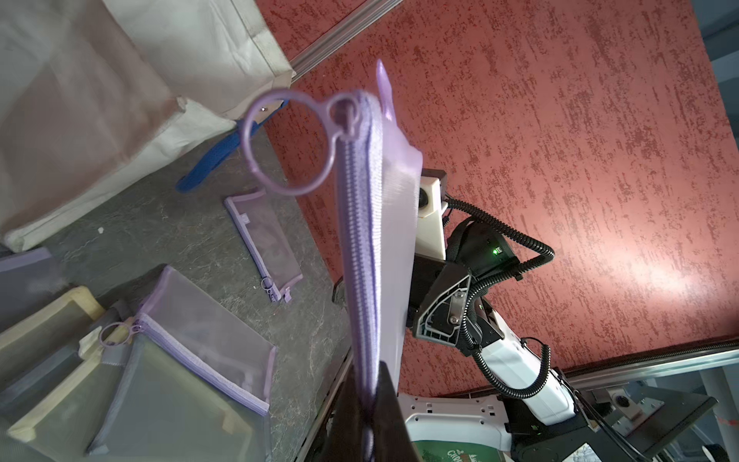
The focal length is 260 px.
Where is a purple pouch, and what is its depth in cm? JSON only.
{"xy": [183, 320], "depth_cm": 35.2}
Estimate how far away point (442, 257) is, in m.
0.261
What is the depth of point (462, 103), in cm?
64.3
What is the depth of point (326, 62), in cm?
71.0
